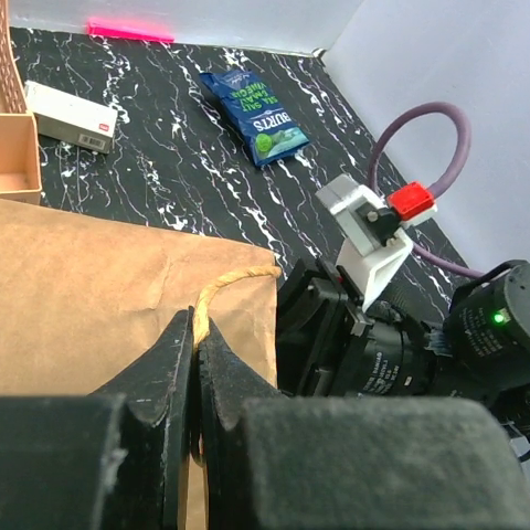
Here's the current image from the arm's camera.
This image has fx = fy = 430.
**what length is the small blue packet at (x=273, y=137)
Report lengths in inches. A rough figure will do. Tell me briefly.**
Roughly 7 inches at its longest.

